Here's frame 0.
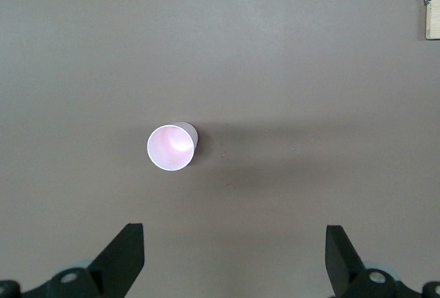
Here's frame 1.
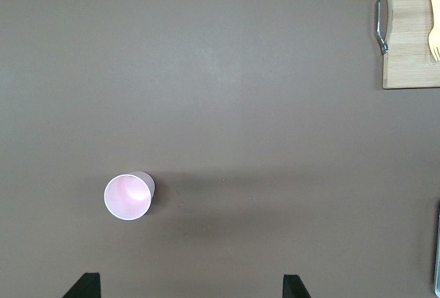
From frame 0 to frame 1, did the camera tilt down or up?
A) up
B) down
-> A)
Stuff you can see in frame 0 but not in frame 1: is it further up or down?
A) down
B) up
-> A)
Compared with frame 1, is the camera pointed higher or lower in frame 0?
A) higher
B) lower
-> B)
